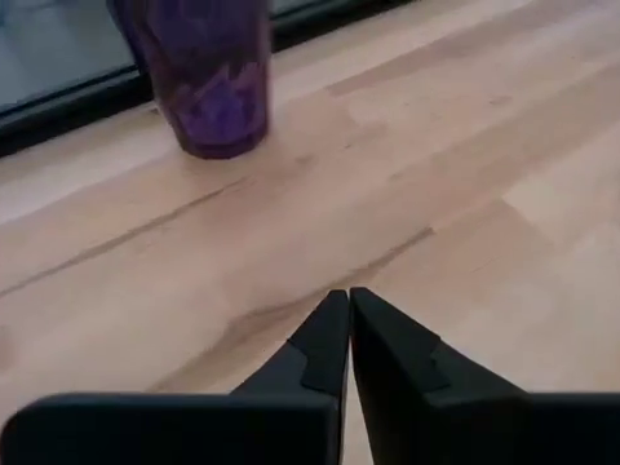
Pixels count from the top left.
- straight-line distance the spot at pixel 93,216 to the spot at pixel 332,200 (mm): 134
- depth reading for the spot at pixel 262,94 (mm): 236
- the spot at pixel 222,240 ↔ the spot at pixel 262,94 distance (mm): 85
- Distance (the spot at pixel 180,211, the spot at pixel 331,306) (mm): 164
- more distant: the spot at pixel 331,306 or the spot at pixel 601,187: spot at pixel 601,187
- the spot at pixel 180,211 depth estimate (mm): 233
